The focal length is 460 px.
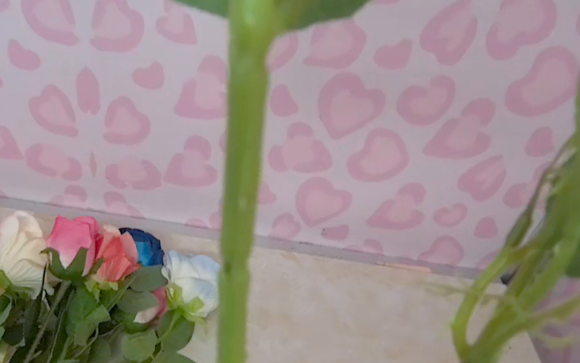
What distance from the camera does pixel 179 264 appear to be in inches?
18.45

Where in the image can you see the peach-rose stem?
(245,167)

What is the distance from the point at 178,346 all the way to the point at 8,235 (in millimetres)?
200

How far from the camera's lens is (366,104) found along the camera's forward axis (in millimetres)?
550

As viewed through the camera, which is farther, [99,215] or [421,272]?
[421,272]

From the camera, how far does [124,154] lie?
0.57 metres

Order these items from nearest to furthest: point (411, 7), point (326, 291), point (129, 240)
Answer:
point (129, 240)
point (411, 7)
point (326, 291)

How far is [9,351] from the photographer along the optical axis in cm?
37.0

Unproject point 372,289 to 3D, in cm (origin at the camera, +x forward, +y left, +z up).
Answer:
(60.0, -10.0, -13.2)

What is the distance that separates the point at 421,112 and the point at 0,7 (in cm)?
47.6

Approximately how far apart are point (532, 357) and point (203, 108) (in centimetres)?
47.5

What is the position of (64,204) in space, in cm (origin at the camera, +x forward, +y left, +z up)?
(60.6, 32.1, -3.0)

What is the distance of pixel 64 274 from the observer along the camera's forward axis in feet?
1.30

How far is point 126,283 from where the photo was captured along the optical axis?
0.44m

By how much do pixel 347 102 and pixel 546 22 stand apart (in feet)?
0.65

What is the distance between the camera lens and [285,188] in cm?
61.1

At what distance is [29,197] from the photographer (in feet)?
1.96

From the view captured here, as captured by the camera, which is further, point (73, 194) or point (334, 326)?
point (73, 194)
